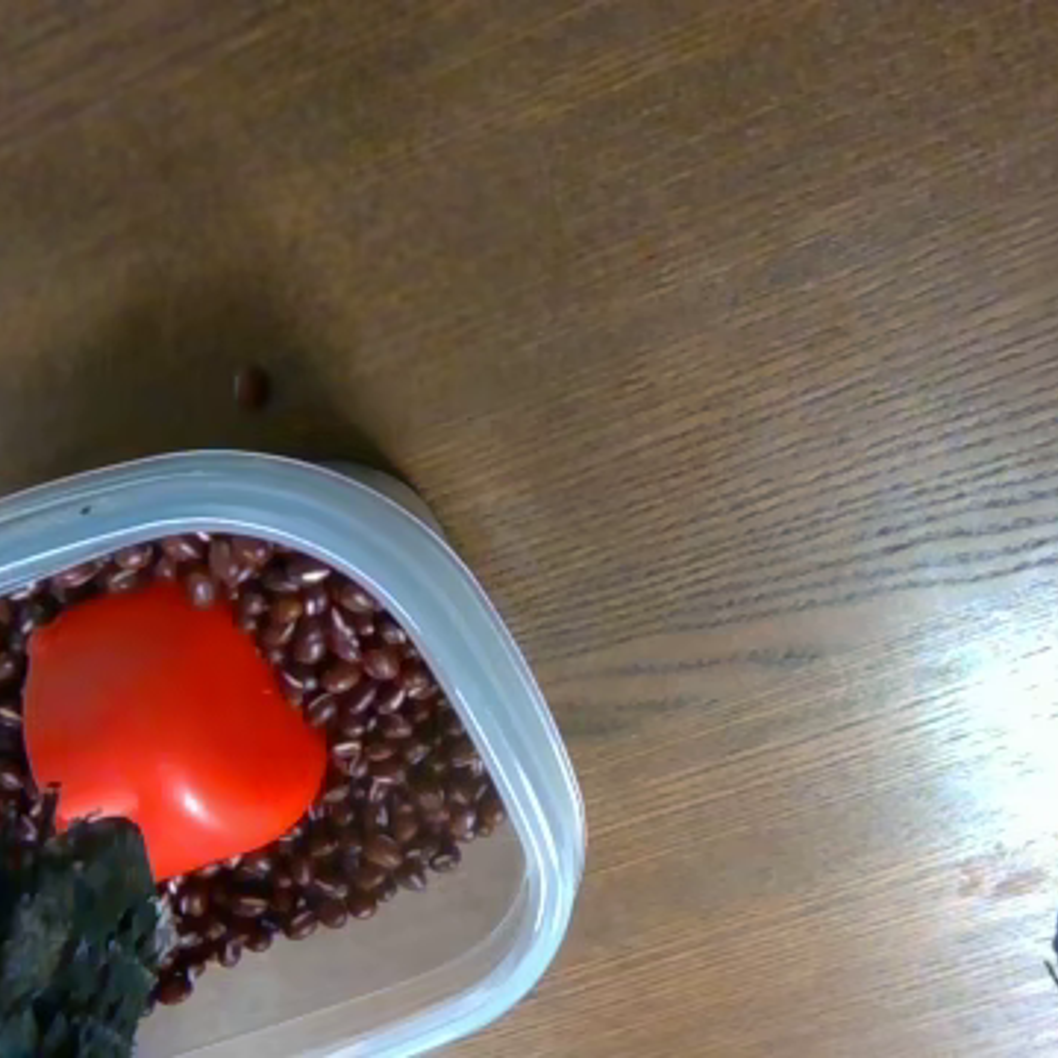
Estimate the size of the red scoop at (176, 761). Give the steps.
True size ≈ 5.5 cm
Opposite edges: (67, 611), (243, 854)
Size in the image = √((243 − 67)² + (854 − 611)²) = 300 px
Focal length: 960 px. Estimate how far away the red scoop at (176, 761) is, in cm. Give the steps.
Distance = focal length × true size / size in the image = 960 × 5.5 / 300 = 17.6 cm
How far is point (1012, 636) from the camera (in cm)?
23.2
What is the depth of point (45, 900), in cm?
7.7
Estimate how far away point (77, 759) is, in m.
0.165
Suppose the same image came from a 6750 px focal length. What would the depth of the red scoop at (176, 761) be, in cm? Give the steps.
Distance = focal length × true size / size in the image = 6750 × 5.5 / 300 = 123.8 cm
